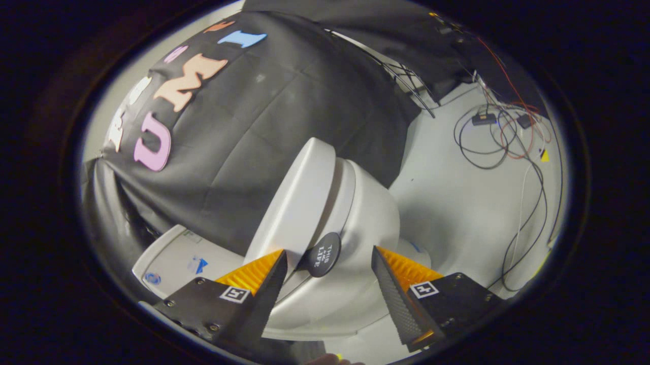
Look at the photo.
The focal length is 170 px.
Find the distance between the spot at (270, 117) and the camera. (in inches) Answer in JSON.
=> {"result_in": 22.8}
Compared with the spot at (259, 162), is the spot at (400, 122) farther from the camera? Answer in JSON.
=> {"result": true}
distance camera the spot at (260, 204)
(in inches) Answer in JSON.
=> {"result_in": 27.0}
camera to the spot at (191, 220) distance pls
(in inches) Answer in JSON.
=> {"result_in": 24.8}
